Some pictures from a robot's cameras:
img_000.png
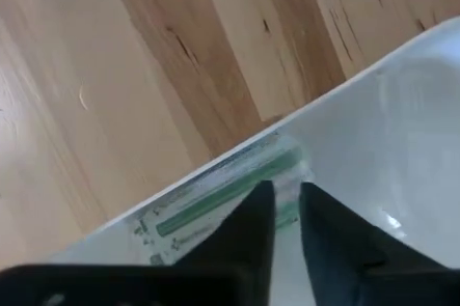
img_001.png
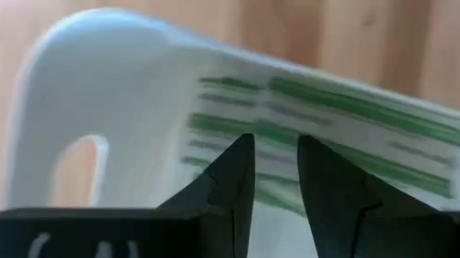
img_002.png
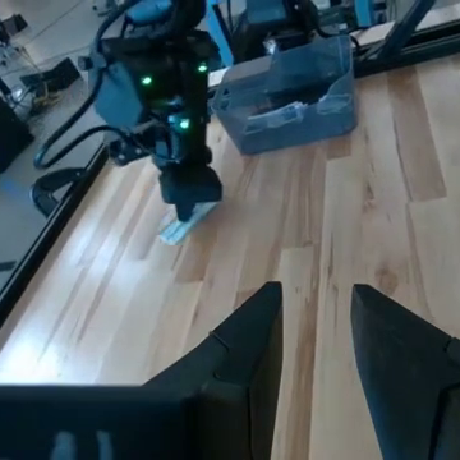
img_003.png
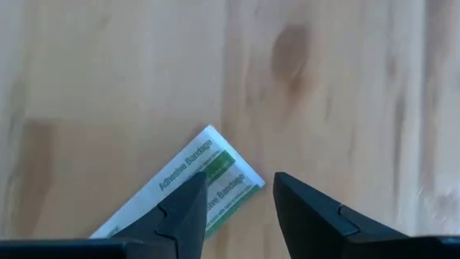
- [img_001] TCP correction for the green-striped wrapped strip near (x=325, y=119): 0.019 m to the right, 0.007 m up.
